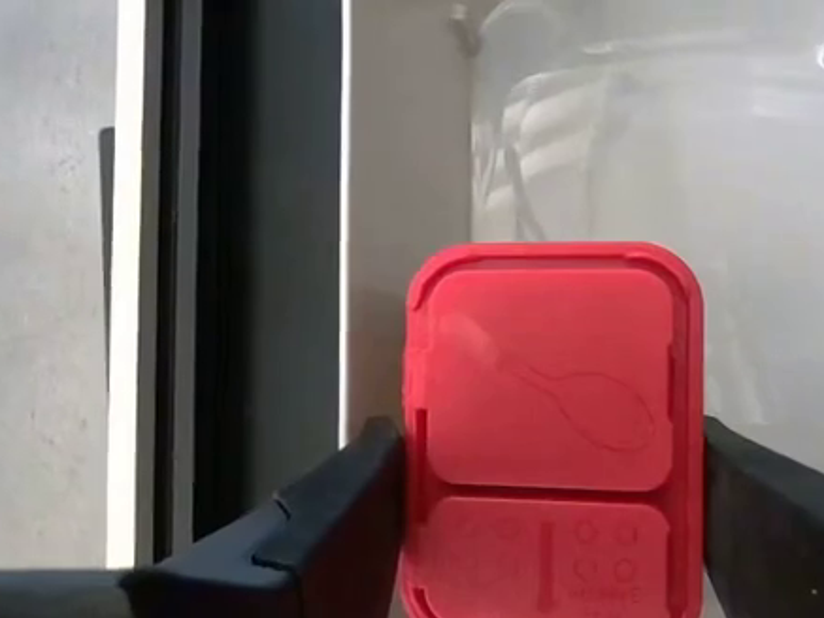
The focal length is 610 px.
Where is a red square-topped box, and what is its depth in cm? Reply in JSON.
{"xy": [553, 549], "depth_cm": 8.7}
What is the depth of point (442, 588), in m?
0.087
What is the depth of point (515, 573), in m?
0.087
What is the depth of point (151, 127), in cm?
17.6
